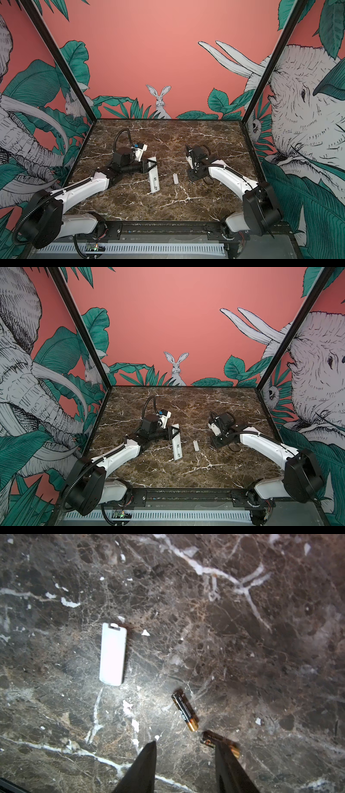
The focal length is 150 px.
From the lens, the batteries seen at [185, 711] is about 5.9 inches away.
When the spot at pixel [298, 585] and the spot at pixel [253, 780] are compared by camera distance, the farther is the spot at pixel [253, 780].
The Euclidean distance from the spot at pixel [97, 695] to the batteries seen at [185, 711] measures 4.1 inches.
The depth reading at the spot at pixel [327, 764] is 5.6 inches.
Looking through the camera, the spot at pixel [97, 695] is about 6.9 inches away.
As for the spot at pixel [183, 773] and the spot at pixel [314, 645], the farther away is the spot at pixel [183, 773].
